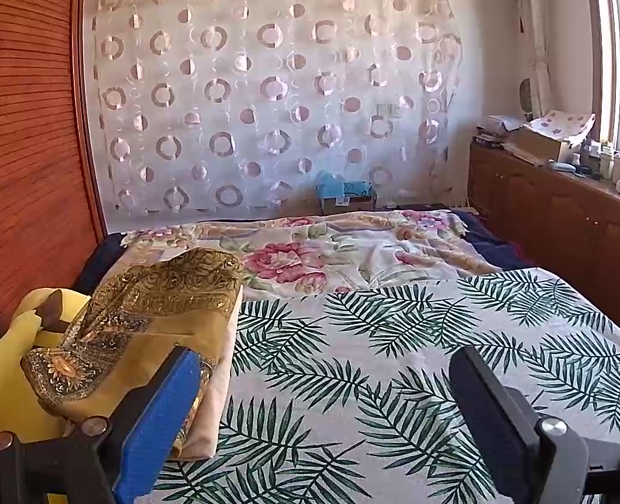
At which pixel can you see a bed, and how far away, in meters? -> [363, 422], 0.30 meters
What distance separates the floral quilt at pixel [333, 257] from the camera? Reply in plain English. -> Estimated at 1.20 meters.
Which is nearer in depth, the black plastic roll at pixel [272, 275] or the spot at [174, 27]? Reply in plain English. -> I don't see a black plastic roll.
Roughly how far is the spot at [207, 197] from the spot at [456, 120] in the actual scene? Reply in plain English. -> It comes to 1.60 meters.
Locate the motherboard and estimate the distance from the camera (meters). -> I can't tell, because I don't see any motherboard.
